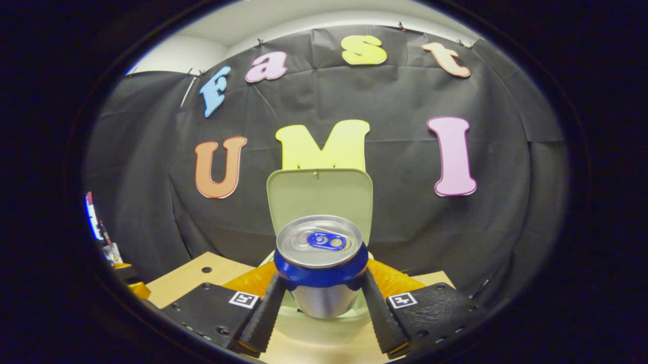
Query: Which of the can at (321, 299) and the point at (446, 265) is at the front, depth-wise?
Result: It looks like the can at (321, 299) is nearer.
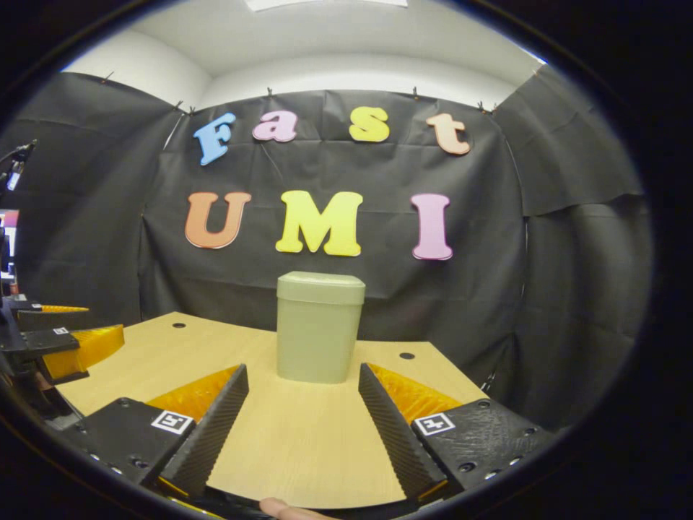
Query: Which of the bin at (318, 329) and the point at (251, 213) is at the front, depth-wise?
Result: It looks like the bin at (318, 329) is nearer.
